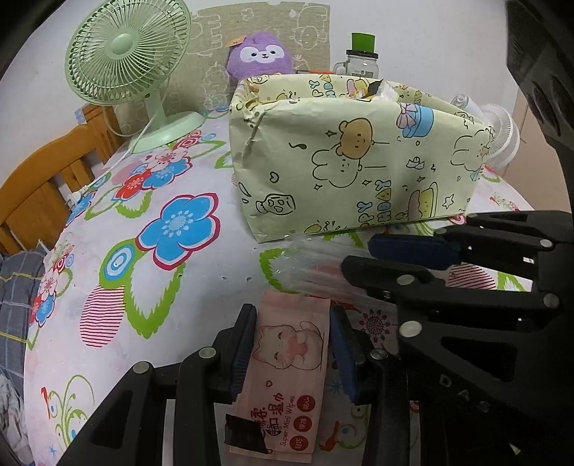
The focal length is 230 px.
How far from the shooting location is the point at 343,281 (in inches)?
5.41

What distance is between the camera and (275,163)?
0.107 m

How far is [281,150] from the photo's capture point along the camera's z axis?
0.103 m

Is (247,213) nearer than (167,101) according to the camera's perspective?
Yes

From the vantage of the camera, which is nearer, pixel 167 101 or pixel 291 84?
pixel 291 84

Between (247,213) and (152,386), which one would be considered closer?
(152,386)

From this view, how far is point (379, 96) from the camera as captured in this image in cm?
15.5

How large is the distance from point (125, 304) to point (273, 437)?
0.134 m

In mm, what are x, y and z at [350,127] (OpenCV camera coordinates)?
(30, -52, 99)

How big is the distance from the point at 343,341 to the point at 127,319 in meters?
0.142

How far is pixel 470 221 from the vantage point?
0.099 metres

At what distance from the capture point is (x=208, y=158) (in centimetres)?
27.3

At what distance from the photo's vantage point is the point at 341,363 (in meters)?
0.080

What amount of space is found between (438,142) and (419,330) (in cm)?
11.4

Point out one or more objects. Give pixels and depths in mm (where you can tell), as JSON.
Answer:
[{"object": "pink wipes packet", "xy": [288, 367], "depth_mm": 96}, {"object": "yellow cartoon bag", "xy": [347, 157], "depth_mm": 112}, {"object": "green fan", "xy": [129, 57]}, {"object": "purple plush", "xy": [260, 57], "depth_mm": 350}, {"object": "flowered tabletop", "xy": [141, 252], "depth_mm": 164}, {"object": "jar", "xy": [362, 65], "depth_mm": 364}]

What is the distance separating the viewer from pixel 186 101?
447 mm

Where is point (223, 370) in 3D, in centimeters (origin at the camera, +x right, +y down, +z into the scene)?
(-2.3, 4.8, 6.7)

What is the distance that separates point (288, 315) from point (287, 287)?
0.024m
